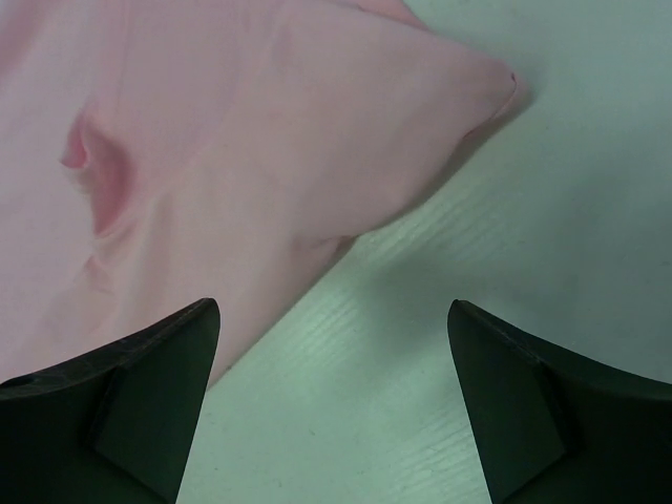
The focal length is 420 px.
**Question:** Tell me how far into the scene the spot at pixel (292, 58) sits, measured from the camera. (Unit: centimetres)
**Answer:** 22.0

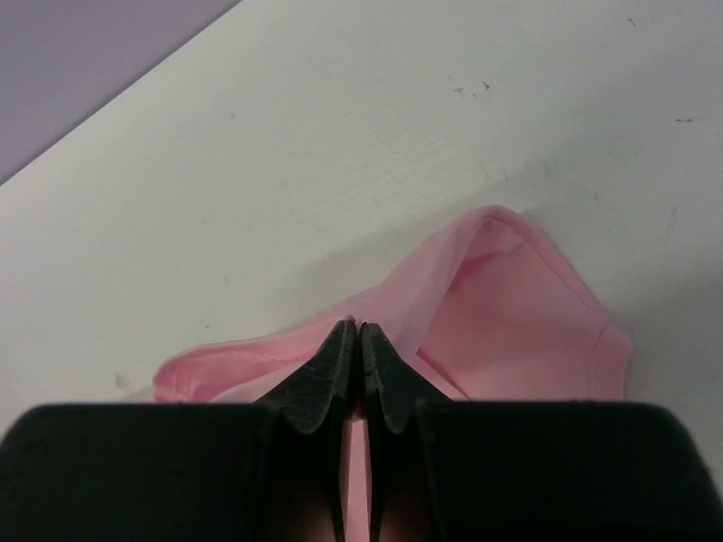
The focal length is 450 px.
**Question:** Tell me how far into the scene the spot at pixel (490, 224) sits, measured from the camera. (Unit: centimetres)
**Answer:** 25.9

